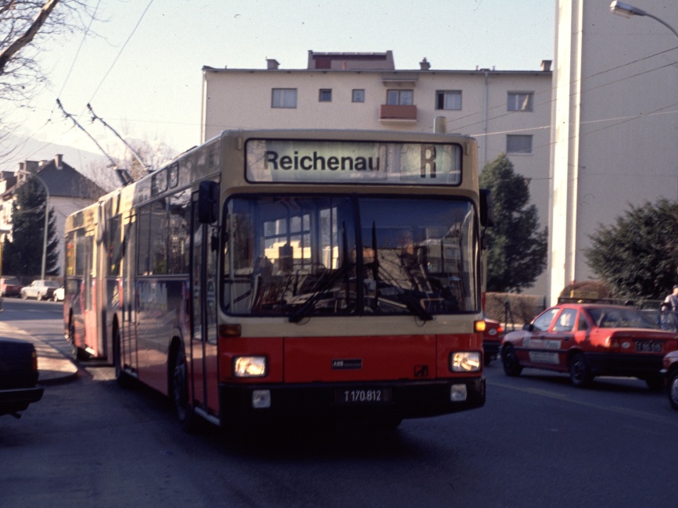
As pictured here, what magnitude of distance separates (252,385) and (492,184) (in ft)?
155

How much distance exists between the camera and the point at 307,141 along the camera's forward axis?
8551 mm

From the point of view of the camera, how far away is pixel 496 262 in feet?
177

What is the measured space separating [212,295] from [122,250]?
579 centimetres

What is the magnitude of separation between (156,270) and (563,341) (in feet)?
26.4

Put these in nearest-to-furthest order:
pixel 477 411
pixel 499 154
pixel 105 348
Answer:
pixel 477 411, pixel 105 348, pixel 499 154

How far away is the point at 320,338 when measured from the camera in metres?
8.16

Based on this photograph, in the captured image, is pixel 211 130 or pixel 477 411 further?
pixel 211 130

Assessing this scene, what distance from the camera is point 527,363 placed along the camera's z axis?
17.7 metres

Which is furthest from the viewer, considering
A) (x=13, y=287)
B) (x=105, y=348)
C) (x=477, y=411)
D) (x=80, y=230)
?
(x=13, y=287)

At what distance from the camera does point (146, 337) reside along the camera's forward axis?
1208 cm

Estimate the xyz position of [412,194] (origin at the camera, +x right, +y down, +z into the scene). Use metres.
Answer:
(0.65, -0.53, 8.60)

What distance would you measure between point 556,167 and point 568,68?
15.5 feet

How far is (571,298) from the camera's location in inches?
1412

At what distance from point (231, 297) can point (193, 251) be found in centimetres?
146

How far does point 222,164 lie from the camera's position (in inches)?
328

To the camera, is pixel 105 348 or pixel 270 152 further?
pixel 105 348

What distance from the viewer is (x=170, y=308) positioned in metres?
10.4

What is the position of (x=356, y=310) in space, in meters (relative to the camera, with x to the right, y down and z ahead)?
(0.15, 0.48, 8.22)

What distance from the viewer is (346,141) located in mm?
8635

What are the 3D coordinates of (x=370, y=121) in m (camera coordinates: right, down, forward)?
(1.97, -8.36, 61.19)

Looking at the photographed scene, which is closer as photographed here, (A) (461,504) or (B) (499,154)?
(A) (461,504)

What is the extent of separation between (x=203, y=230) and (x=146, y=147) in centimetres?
5460
